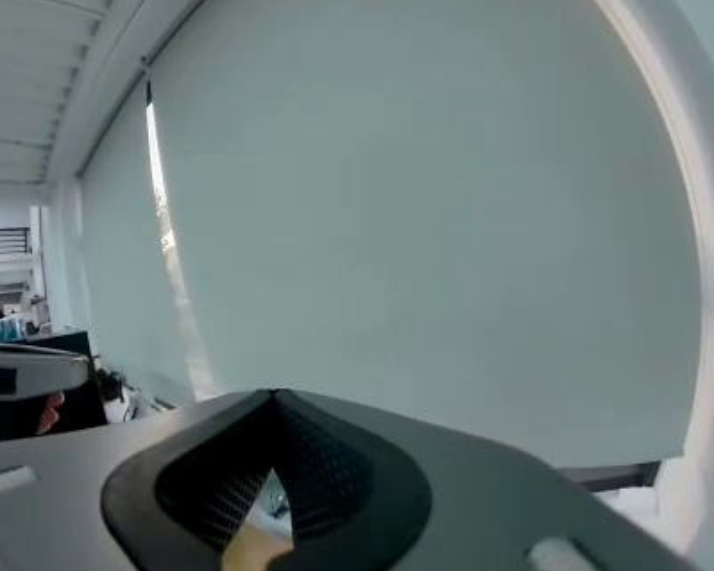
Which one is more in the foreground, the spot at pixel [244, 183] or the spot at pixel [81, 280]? spot at pixel [244, 183]
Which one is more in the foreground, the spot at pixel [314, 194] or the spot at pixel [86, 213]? spot at pixel [314, 194]
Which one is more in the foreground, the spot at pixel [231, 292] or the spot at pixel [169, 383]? spot at pixel [231, 292]
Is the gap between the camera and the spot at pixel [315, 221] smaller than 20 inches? no
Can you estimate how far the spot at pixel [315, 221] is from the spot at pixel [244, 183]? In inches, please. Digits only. 12.6
